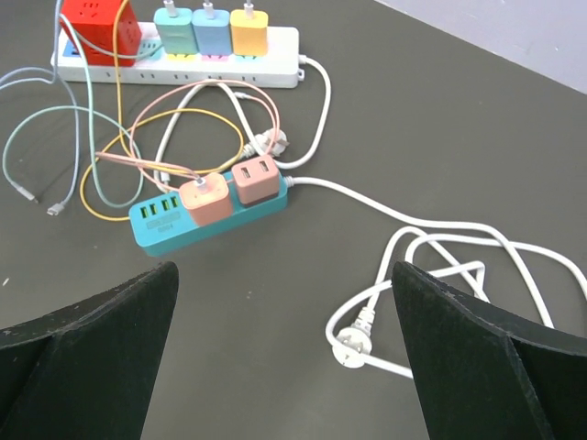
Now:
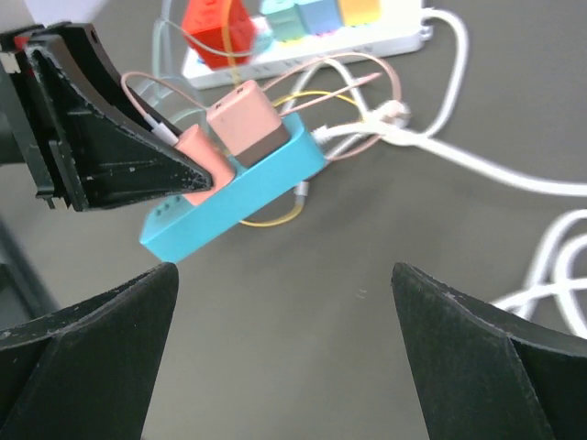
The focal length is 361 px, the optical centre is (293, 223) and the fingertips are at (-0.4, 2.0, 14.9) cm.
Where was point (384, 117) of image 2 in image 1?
[268, 142]
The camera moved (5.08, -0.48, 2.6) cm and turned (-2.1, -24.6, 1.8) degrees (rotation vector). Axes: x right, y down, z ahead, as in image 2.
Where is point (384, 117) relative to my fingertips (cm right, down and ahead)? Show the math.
Same point in image 1: (268, 142)
Lens distortion: small
Corrected for the turn = (268, 142) rotated by (2.1, 24.6, -1.8) degrees = (426, 120)
Parallax in x = 426 - 384 = 42 px
Pixels from centre = 426 - 293 = 133 px
Depth = (focal length × move right - pixels from centre × move ahead) / parallax = (361 × 5.08 - 133 × 2.6) / 42 = (1833.88 - 345.8) / 42 = 1488.08 / 42 = 35.4 cm
Right of the camera = (x - centre x) × depth / focal length = (384 - 293) × 35.4 / 361 = 8.9 cm
Down from the camera = (y - centre y) × depth / focal length = (117 - 223) × 35.4 / 361 = -10.4 cm
Offset = (right, down, depth) - fingertips = (8.9, -10.4, 35.4) - (-0.4, 2.0, 14.9) = (9.3, -12.4, 20.5) cm
Is that point where the fingertips would close? no
